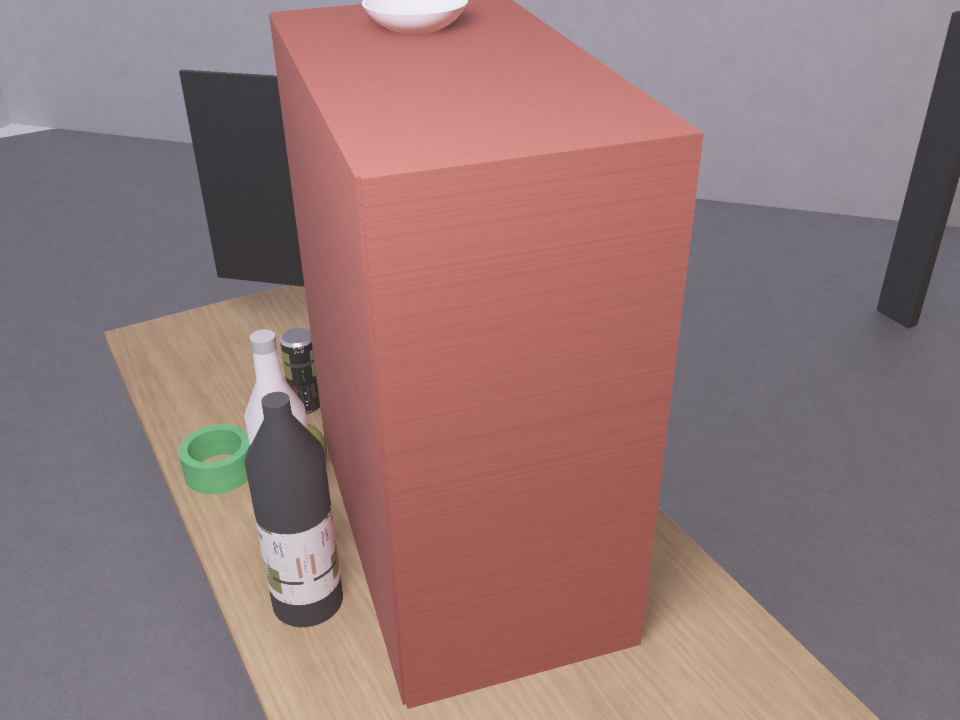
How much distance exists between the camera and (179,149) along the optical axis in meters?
4.791

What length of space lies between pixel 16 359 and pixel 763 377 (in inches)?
97.78

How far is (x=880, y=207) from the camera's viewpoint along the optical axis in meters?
4.020

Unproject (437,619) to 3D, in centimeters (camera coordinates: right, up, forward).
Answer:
(-4.4, -27.2, 100.2)

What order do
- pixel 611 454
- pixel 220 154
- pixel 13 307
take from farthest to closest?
pixel 13 307 > pixel 220 154 > pixel 611 454

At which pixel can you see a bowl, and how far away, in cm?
(414, 21), 100.5 cm

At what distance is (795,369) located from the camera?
312.7 centimetres

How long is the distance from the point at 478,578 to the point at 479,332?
299 millimetres

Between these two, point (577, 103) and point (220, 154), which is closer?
point (577, 103)

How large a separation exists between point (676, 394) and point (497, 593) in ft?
6.901

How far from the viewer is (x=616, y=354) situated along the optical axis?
882mm

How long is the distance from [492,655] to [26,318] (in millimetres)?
2943

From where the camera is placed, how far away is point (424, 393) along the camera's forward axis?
0.839m

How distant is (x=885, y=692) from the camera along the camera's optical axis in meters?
2.095

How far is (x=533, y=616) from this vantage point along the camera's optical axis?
104.7cm

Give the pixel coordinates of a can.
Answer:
[300,366]

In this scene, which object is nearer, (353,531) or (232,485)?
(353,531)

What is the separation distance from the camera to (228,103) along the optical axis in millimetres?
1409

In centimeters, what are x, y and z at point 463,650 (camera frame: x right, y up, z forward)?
(-1.8, -31.6, 104.2)
